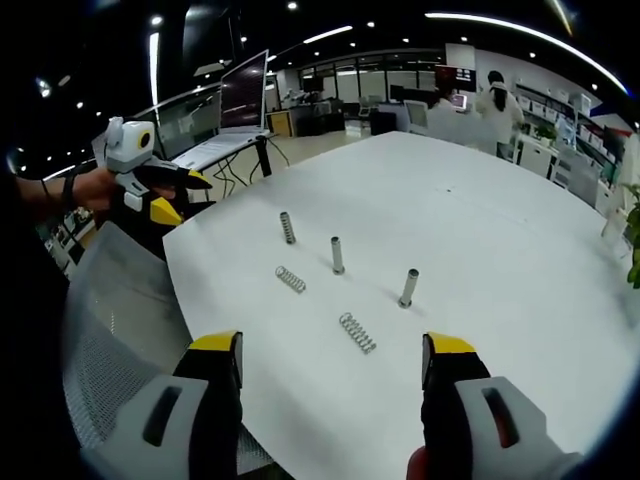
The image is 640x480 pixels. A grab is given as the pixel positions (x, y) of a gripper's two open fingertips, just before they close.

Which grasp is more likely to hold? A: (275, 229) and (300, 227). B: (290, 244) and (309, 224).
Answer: A

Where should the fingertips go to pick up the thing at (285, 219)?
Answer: [[273, 236], [302, 222]]

